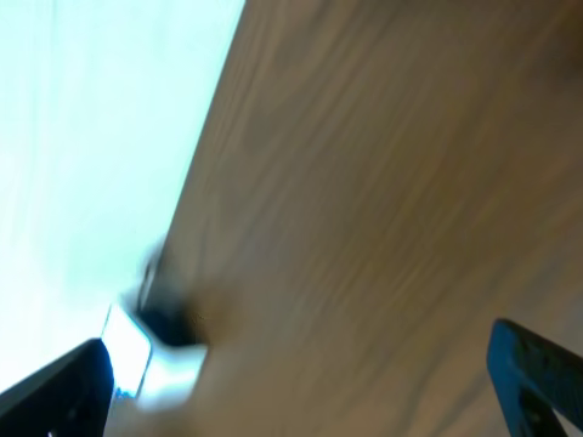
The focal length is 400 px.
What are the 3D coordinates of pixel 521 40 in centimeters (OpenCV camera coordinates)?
(10.5, -8.1, 17.8)

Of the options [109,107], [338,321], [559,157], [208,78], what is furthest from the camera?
[208,78]

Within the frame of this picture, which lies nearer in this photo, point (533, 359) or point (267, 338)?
point (533, 359)

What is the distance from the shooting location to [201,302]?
0.49 metres

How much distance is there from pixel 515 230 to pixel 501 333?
121 millimetres

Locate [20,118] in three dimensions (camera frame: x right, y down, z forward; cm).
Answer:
(-23.4, -8.7, 33.5)

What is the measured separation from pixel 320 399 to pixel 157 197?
1.010 ft

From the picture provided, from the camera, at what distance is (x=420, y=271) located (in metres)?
0.24

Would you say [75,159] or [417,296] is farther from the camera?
[75,159]

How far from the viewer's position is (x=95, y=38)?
31.8 cm

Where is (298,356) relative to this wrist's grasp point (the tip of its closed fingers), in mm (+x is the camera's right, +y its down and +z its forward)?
(7, 87, 252)

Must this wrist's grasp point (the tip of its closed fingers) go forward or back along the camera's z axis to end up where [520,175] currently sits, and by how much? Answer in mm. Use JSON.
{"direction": "forward", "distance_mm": 92}

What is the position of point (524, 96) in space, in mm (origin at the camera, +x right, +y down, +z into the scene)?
(107, -56, 181)

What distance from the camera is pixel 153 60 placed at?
360 millimetres

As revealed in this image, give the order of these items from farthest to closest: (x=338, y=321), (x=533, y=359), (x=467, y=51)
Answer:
(x=338, y=321) > (x=467, y=51) > (x=533, y=359)

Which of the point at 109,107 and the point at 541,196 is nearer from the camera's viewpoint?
the point at 541,196

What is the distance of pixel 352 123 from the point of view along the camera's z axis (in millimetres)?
262

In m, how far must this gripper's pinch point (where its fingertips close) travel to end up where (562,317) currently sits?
0.15

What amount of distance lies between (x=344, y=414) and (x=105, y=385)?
0.26 meters

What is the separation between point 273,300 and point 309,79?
19.6cm

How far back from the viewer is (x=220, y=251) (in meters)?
0.43

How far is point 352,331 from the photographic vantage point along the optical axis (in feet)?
0.95

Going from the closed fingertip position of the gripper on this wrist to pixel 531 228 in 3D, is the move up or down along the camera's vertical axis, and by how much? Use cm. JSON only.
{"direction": "up", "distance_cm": 3.0}

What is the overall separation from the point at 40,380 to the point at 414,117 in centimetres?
21.2

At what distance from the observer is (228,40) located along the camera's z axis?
0.36 meters

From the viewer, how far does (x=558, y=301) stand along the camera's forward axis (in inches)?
7.16

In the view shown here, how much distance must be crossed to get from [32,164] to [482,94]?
1.266ft
